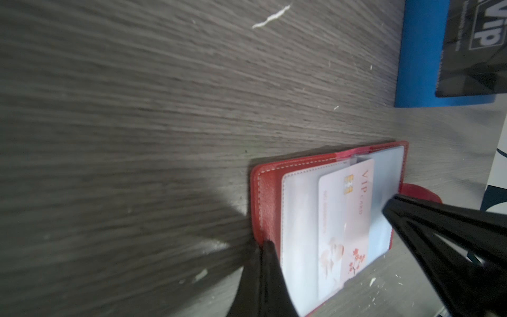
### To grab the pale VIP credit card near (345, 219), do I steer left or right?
right

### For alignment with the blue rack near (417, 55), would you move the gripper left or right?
right

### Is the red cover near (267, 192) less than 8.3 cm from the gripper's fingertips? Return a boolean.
True

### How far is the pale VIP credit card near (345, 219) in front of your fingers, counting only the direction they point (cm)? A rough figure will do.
3

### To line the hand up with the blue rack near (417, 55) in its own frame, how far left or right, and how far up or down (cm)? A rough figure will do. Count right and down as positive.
12, -9

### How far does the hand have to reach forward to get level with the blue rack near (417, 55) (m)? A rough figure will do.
0.08

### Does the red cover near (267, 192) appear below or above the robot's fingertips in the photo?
Above

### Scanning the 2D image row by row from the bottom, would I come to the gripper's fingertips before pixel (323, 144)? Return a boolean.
True

